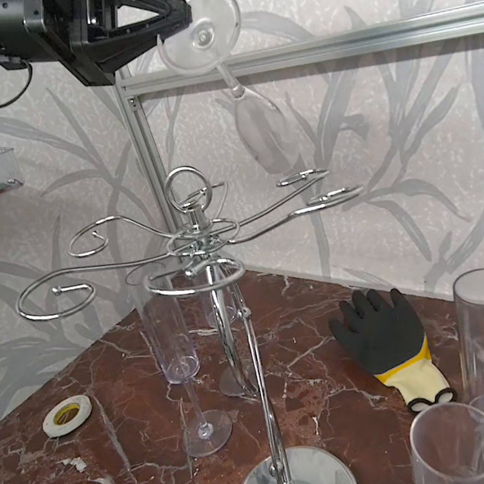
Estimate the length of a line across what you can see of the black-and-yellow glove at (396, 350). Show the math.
True size ≈ 9.7 cm
Opposite edges: (370, 373), (423, 329)
Size in pixels = √((423 − 370)² + (373 − 329)²) = 69 px
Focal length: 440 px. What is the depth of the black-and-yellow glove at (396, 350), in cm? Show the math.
Depth = focal length × true size ÷ size in pixels = 440 × 9.7 ÷ 69 = 61.9 cm
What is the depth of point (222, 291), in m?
0.330
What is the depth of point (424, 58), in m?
0.593
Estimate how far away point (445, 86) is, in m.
0.596
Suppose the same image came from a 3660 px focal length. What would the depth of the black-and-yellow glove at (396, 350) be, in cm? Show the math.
Depth = focal length × true size ÷ size in pixels = 3660 × 9.7 ÷ 69 = 514.5 cm
